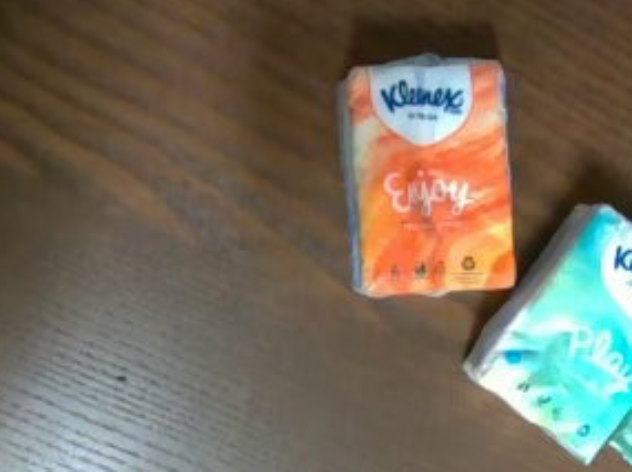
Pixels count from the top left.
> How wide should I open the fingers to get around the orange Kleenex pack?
54 mm.
